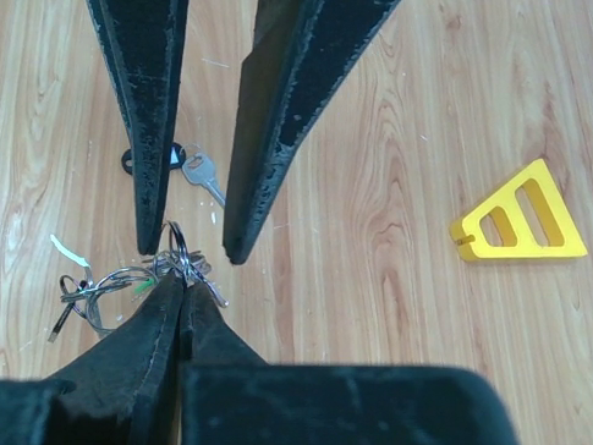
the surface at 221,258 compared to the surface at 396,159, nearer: The surface at 221,258
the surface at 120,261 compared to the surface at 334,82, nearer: The surface at 334,82
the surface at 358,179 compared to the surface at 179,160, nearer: The surface at 179,160
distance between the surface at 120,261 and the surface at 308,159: 7.0 inches
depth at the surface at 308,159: 17.2 inches
